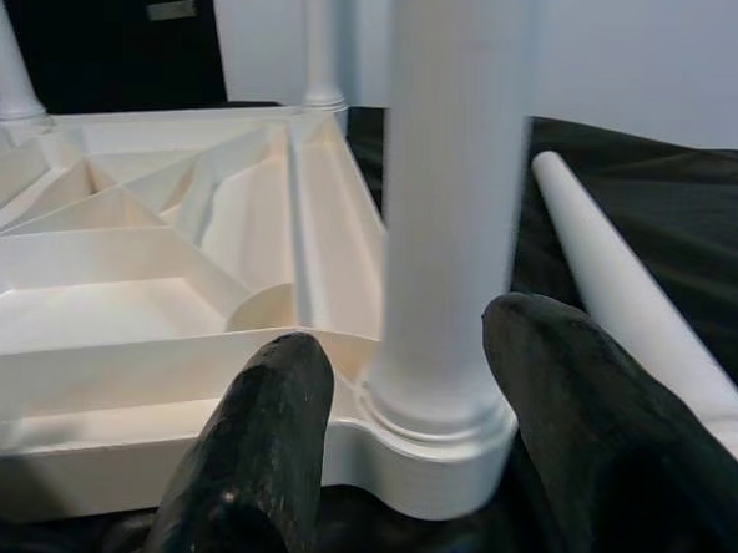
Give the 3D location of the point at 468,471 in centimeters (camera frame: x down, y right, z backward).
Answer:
(6.0, 3.1, -15.6)

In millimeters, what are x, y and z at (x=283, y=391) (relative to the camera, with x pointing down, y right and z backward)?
(17, -12, -73)

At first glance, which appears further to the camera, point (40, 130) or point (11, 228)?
point (40, 130)

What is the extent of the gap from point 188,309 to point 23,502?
106mm

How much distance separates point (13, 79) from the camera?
0.465 metres

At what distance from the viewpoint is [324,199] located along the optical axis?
36.0 centimetres

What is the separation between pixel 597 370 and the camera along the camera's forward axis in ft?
0.226

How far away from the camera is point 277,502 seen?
60 mm

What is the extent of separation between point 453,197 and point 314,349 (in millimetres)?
58

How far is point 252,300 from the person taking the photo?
0.709ft

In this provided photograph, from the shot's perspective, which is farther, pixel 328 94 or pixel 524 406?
pixel 328 94

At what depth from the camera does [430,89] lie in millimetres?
121

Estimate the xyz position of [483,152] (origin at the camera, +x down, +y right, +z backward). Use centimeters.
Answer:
(-3.1, 2.8, -12.5)

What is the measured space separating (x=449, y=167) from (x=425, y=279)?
0.031 meters

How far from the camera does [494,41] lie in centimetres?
11.6

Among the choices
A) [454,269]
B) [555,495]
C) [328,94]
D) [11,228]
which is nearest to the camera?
[555,495]

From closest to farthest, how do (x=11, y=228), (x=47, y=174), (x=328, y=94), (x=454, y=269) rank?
(x=454, y=269), (x=11, y=228), (x=47, y=174), (x=328, y=94)

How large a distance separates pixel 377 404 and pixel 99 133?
0.426 metres

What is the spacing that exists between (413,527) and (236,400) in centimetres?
11.8

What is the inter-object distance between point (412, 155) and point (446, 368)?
0.208ft

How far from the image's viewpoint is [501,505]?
0.559 feet

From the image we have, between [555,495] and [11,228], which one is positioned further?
[11,228]

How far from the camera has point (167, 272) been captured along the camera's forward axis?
0.267 meters
